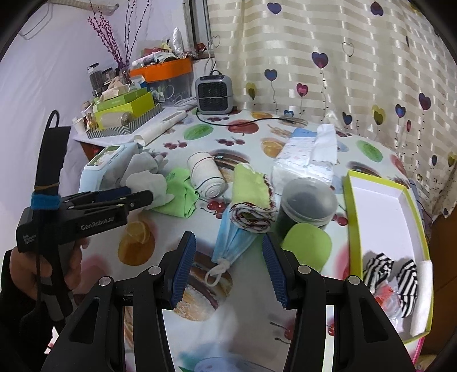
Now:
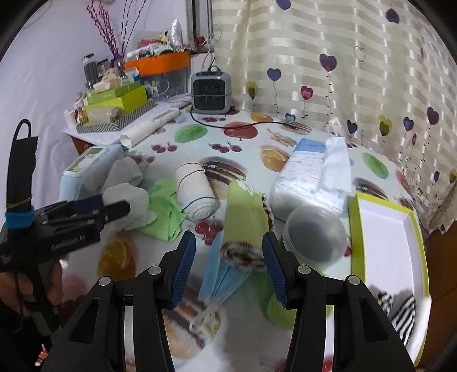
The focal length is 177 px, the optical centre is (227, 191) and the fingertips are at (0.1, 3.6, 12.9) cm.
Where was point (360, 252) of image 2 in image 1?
[354, 221]
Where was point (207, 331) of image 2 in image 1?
[220, 292]
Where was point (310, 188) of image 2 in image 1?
[302, 164]
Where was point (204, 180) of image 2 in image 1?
[214, 165]
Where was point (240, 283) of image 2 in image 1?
[248, 245]
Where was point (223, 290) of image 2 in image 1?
[233, 250]
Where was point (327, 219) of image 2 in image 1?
[318, 187]
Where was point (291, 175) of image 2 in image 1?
[286, 155]
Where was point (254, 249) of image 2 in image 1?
[257, 209]
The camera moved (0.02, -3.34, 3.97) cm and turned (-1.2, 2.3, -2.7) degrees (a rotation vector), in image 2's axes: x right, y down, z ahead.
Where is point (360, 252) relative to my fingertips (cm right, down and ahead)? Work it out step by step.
Match in image 1: (354, 221)
Lens distortion: too large to triangulate
Depth ~ 16.4 cm
Right of the camera ~ 16.6 cm
Down from the camera ~ 7.6 cm
Offset = (right, down, depth) - fingertips = (16.6, 7.6, 16.4) - (0.1, 3.6, 12.9) = (16.5, 4.0, 3.5) cm
Between the fingers? no
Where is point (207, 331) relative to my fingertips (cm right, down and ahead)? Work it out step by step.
Match in image 1: (220, 292)
Lens distortion: too large to triangulate
Depth ~ 13.7 cm
Right of the camera ~ -2.0 cm
Down from the camera ~ 14.2 cm
Offset = (right, down, depth) - fingertips = (-2.0, 14.2, 13.7) - (0.1, 3.6, 12.9) = (-2.1, 10.6, 0.8) cm
Between the fingers? no
